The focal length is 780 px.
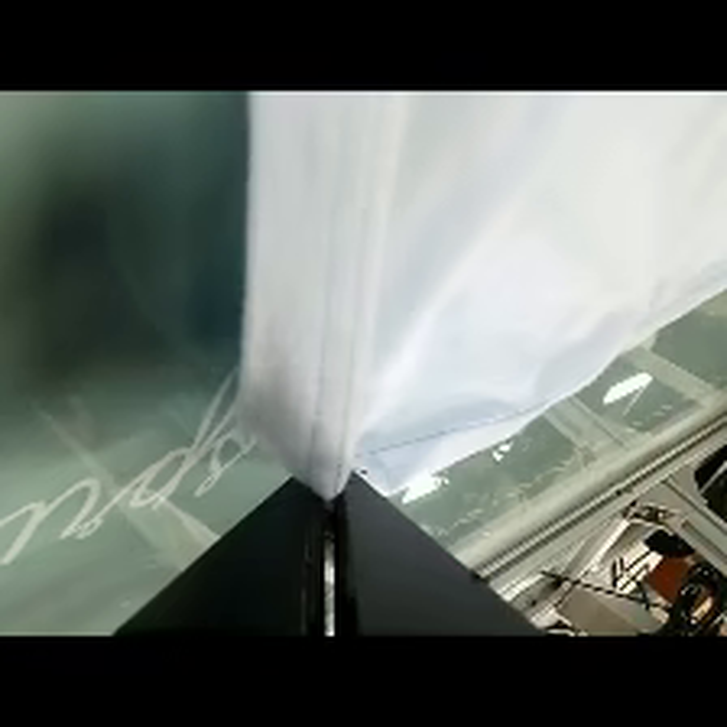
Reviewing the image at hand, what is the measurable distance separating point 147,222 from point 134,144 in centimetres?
1.5

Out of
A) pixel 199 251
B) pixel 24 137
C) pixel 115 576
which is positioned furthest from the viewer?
pixel 115 576

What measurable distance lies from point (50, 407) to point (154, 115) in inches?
2.24

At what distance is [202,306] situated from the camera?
0.15 m

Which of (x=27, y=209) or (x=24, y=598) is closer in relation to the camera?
(x=27, y=209)

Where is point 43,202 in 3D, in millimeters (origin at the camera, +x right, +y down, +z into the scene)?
(-43, -25, 114)

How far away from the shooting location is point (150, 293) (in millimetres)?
139

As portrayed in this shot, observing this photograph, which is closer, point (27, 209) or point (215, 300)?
point (27, 209)

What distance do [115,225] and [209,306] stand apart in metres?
0.03

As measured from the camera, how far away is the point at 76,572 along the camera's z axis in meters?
0.18

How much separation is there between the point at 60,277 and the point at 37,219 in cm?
1.2

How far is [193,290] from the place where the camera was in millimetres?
145

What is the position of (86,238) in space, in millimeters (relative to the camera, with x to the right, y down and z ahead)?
(-40, -22, 123)

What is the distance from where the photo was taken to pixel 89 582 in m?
0.19

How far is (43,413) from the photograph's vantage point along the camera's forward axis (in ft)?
0.47

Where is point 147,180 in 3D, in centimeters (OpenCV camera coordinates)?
(-3.0, -3.1, 12.3)

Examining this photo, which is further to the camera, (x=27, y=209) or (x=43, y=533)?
(x=43, y=533)

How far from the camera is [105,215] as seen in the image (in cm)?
12.2

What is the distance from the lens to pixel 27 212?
113mm

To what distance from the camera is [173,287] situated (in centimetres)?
14.1

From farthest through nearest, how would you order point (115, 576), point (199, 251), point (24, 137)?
point (115, 576), point (199, 251), point (24, 137)

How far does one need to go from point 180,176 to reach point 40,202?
2.3 cm
